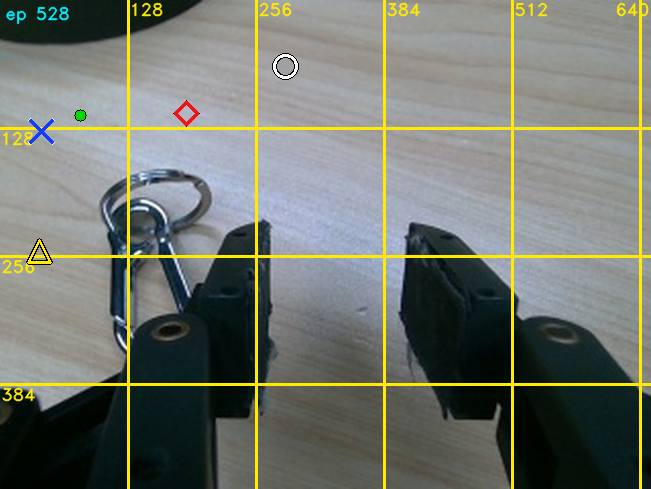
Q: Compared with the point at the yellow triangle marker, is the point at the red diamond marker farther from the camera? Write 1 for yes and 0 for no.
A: 1
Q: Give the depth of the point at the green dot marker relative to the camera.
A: 14.5 centimetres
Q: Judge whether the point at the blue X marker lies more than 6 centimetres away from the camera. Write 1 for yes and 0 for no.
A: 1
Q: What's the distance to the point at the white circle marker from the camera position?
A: 16.1 centimetres
